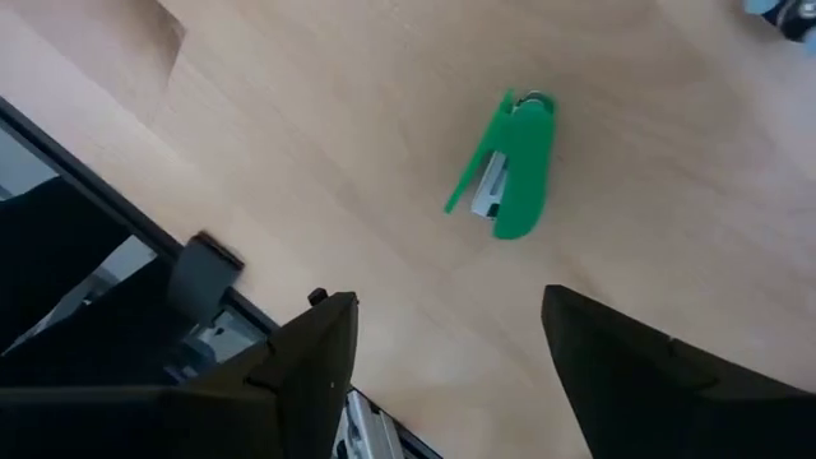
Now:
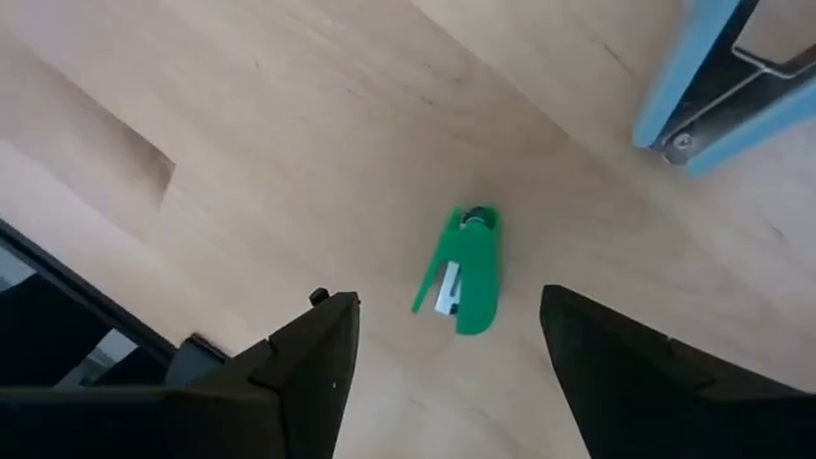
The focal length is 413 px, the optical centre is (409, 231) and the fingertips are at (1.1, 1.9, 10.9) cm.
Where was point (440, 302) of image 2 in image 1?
[478, 201]
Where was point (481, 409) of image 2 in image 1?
[504, 330]
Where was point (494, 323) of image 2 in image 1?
[535, 227]
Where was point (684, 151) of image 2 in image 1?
[806, 21]
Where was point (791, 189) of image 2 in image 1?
out of view
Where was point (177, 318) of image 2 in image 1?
[185, 213]
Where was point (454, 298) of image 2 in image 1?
[495, 197]
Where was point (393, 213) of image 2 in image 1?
[435, 95]
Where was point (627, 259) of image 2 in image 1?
[694, 161]
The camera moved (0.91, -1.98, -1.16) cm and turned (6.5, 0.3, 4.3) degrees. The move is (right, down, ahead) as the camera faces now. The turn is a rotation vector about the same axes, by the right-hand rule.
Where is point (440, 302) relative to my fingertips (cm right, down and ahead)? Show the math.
Match in image 1: (478, 201)
Lens distortion: small
Without the rotation = (478, 201) rotated by (-6.5, -0.3, -4.3) degrees = (475, 243)
Disparity in y = 243 - 302 = -59 px
Pixels from centre = 243 - 231 = 12 px
Depth = (focal length * move down - pixels from centre * move ahead) / disparity = (413 * (-1.98) - 12 * (-1.16)) / (-59) = (-817.74 - (-13.92)) / (-59) = -803.82 / (-59) = 13.6 cm
Right of the camera = (x - centre x) * depth / focal length = (440 - 409) * 13.6 / 413 = 1.0 cm
Down from the camera = (y - centre y) * depth / focal length = (302 - 231) * 13.6 / 413 = 2.3 cm
From the fingertips = (right, down, depth) - fingertips = (1.0, 2.3, 13.6) - (1.1, 1.9, 10.9) = (-0.1, 0.4, 2.7) cm
Between the fingers? no
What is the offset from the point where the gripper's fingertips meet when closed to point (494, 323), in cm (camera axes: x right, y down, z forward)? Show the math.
Match in image 1: (535, 227)
Lens distortion: small
Without the rotation = (535, 227) rotated by (-6.5, -0.3, -4.3) degrees = (534, 265)
Disparity in y = 265 - 323 = -58 px
Pixels from centre = 265 - 231 = 34 px
Depth = (focal length * move down - pixels from centre * move ahead) / disparity = (413 * (-1.98) - 34 * (-1.16)) / (-58) = (-817.74 - (-39.44)) / (-58) = -778.3 / (-58) = 13.4 cm
Right of the camera = (x - centre x) * depth / focal length = (494 - 409) * 13.4 / 413 = 2.8 cm
Down from the camera = (y - centre y) * depth / focal length = (323 - 231) * 13.4 / 413 = 3.0 cm
From the fingertips = (right, down, depth) - fingertips = (2.8, 3.0, 13.4) - (1.1, 1.9, 10.9) = (1.7, 1.1, 2.5) cm
Between the fingers? no
